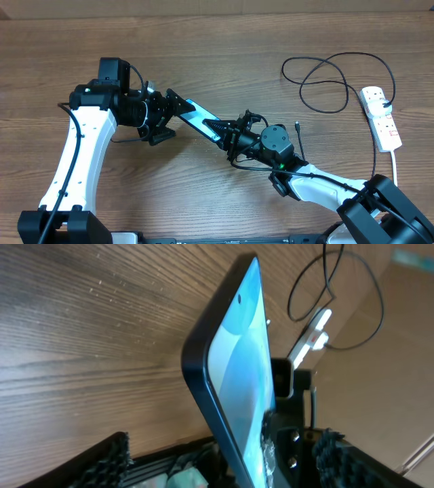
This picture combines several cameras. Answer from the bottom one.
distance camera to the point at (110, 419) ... 12.1 inches
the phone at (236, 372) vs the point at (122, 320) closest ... the phone at (236, 372)
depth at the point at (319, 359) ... 36.2 inches
